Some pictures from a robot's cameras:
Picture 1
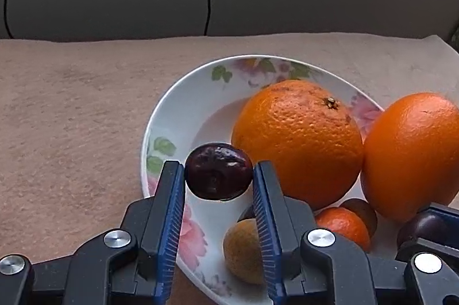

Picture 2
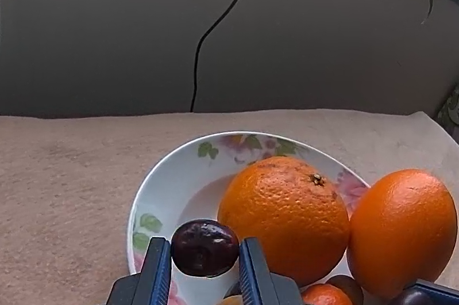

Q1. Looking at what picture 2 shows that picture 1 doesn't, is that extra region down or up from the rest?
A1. up

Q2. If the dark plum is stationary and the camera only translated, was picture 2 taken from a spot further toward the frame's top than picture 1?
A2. yes

